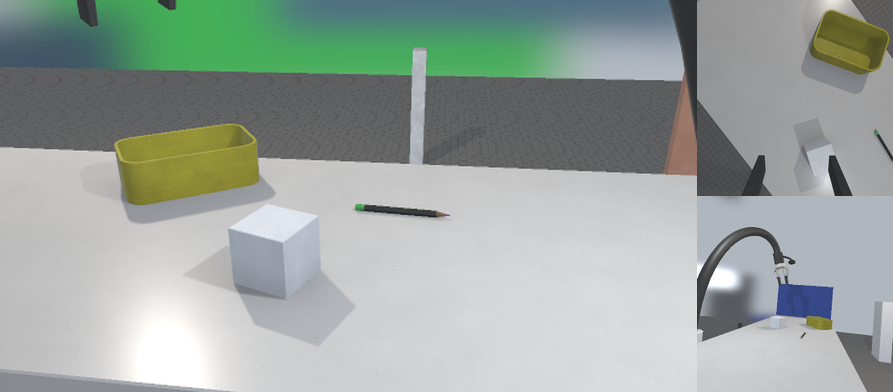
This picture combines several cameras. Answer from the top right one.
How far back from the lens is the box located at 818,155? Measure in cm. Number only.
38.4
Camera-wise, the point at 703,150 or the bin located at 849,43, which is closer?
bin located at 849,43
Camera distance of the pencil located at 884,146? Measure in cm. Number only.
45.7
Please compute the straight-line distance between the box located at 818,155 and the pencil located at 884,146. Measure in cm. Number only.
22.4
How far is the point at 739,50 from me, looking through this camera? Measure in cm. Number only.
43.6
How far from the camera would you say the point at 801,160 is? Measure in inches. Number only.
17.7
